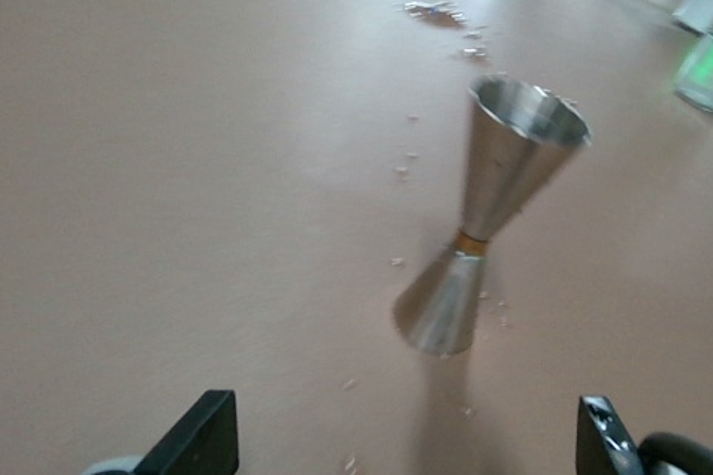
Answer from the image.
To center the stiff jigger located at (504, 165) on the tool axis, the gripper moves 3.2 cm to the right and 7.3 cm up.
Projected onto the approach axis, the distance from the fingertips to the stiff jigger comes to 4.7 cm.
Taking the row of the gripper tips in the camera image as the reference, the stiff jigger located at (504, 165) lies above it.
